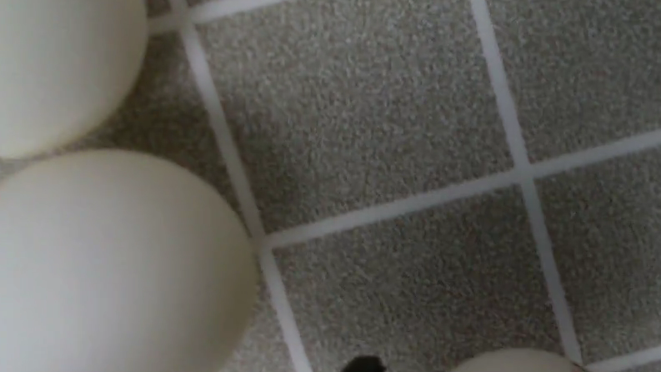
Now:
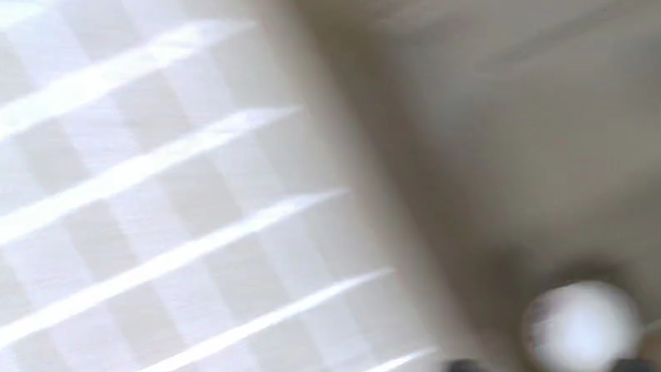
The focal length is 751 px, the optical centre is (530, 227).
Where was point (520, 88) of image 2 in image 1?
out of view
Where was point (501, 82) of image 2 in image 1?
out of view
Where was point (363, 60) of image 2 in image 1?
out of view
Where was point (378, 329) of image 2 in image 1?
out of view
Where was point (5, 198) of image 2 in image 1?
out of view
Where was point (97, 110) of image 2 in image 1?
out of view
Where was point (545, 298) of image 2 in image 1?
out of view
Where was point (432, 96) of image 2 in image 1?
out of view
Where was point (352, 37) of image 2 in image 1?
out of view
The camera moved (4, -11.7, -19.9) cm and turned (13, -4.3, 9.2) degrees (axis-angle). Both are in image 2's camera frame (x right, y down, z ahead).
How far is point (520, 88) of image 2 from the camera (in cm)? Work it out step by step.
In image 1: out of view, so can't triangulate
Estimated depth ≈ 32.5 cm
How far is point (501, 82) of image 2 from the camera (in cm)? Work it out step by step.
In image 1: out of view, so can't triangulate
Estimated depth ≈ 32.4 cm
